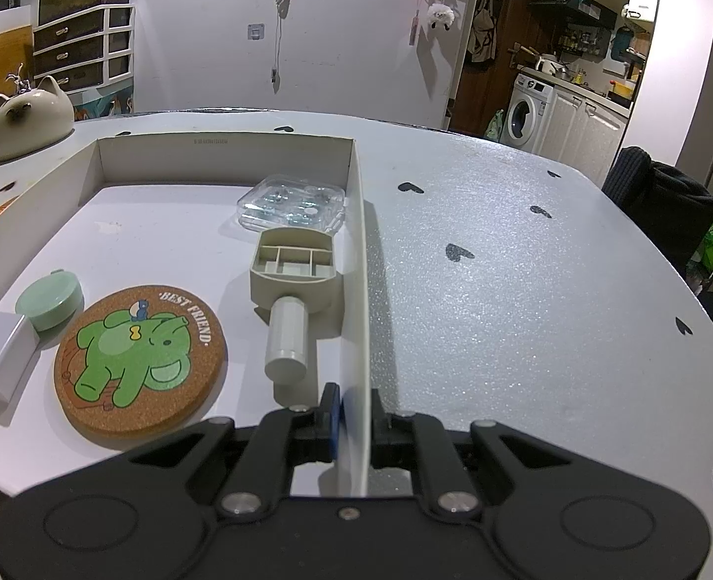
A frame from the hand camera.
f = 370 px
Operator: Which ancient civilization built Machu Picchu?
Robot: Machu Picchu was built by the Inca civilization in the 15th century.
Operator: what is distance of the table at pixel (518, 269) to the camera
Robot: 0.288 m
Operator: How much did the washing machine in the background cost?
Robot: The photo doesn't show what the washing machine cost, so I can't tell.
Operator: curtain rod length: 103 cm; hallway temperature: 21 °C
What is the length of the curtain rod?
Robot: The curtain rod is 103 cm long.
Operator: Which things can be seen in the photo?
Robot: There is a white table with dark heart shapes, a shallow white box holding an elephant coaster, a green round item, a clear plastic item and a pale plastic piece, with drawers, a washing machine and cabinets in the background.
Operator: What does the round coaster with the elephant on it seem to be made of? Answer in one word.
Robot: Cork
